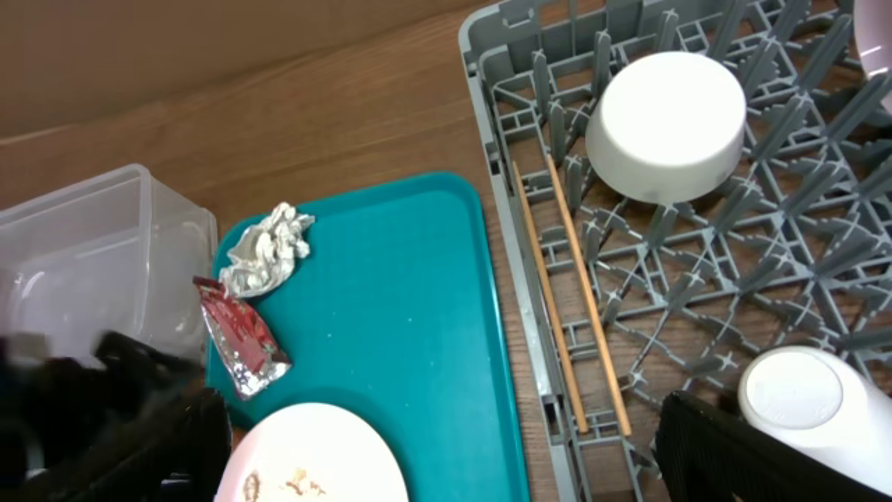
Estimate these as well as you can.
Side to side, the width of the upturned white bowl at x=666, y=124 is about 4 inches.
The white cup at x=807, y=398 and the upturned white bowl at x=666, y=124 differ in depth, and the closer of them is the white cup.
Judging from the image, the red packet at x=240, y=342 is about 4 inches long.
The estimated depth of the crumpled wrapper at x=268, y=250 from the camera is 18 inches.
